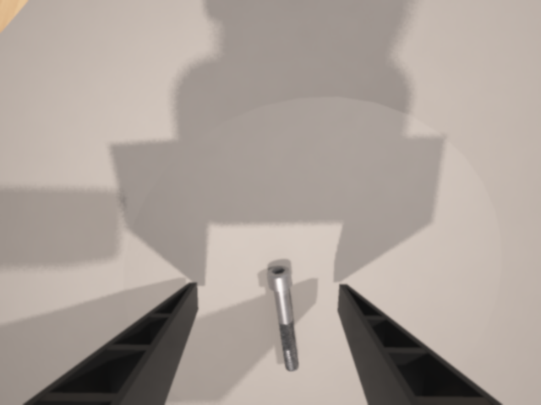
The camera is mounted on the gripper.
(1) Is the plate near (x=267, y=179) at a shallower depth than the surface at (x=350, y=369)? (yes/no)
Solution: Yes
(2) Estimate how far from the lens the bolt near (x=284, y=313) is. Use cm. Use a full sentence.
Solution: The camera sees the bolt near (x=284, y=313) at a depth of 11.4 cm.
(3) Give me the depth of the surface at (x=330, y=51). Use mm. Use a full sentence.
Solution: Looking through the camera, the surface at (x=330, y=51) is about 95 mm away.
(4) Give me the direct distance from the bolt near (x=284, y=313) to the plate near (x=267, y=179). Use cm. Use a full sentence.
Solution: The estimated distance from the plate near (x=267, y=179) to the bolt near (x=284, y=313) is 5.2 cm.
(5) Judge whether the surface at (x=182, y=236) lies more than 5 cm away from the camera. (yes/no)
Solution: Yes
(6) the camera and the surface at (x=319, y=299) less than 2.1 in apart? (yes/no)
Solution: No
